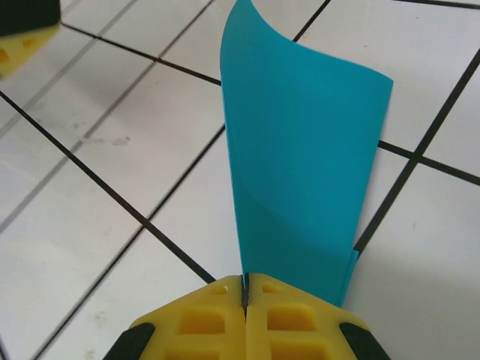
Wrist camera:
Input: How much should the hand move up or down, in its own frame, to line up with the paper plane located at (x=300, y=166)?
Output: Up: 15 mm
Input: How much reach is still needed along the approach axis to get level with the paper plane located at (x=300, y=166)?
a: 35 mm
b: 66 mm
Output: b
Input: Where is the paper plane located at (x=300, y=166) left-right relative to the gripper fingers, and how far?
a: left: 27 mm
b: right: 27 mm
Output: b
